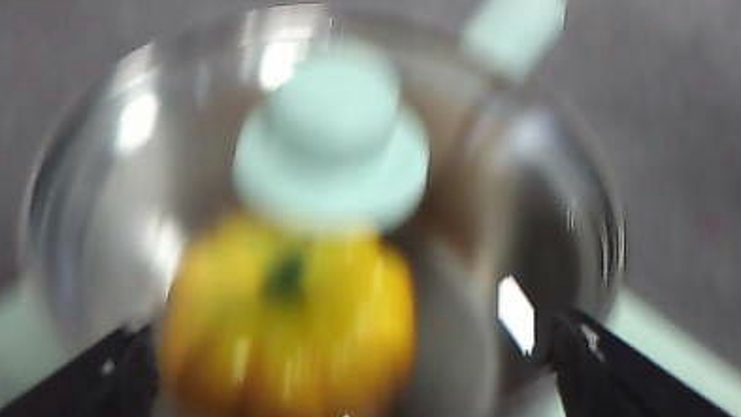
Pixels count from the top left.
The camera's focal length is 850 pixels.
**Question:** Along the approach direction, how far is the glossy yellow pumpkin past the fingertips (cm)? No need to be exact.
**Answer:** The fingertips would come level with the glossy yellow pumpkin after a forward move of 10 cm.

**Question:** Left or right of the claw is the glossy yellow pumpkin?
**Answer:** To center on the glossy yellow pumpkin, the arm must translate left.

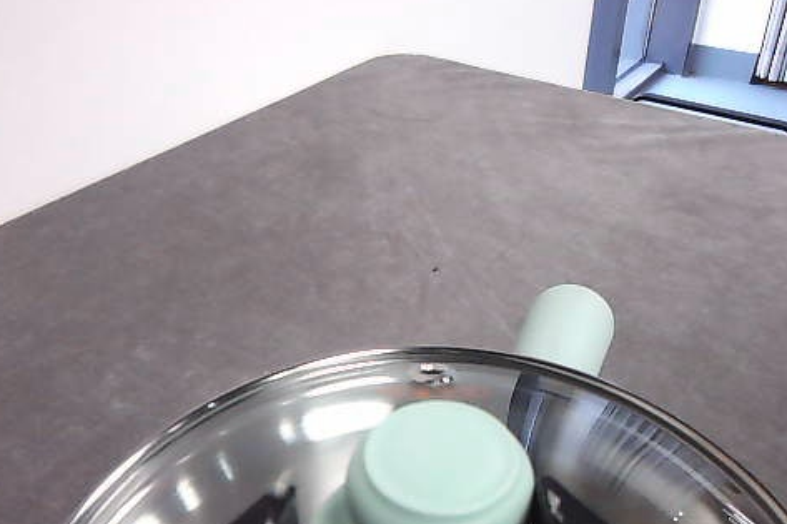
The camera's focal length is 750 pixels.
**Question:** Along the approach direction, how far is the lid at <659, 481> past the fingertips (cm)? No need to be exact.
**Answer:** The fingertips would come level with the lid at <659, 481> after a forward move of 4 cm.

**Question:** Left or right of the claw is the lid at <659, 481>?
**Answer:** To center on the lid at <659, 481>, the arm must translate right.

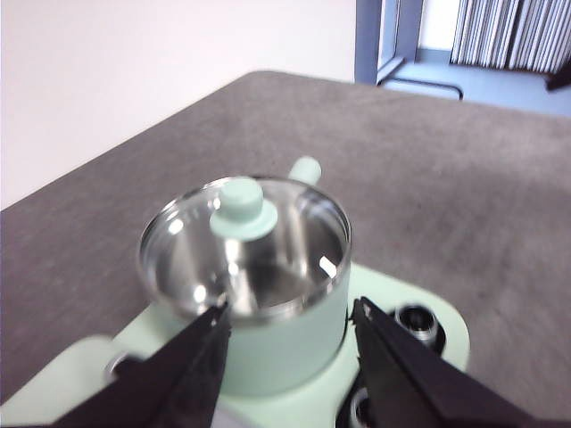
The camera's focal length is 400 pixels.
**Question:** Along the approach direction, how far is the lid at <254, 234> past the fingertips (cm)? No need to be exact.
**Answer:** The fingertips would come level with the lid at <254, 234> after a forward move of 15 cm.

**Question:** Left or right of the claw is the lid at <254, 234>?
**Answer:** To center on the lid at <254, 234>, the arm must translate left.

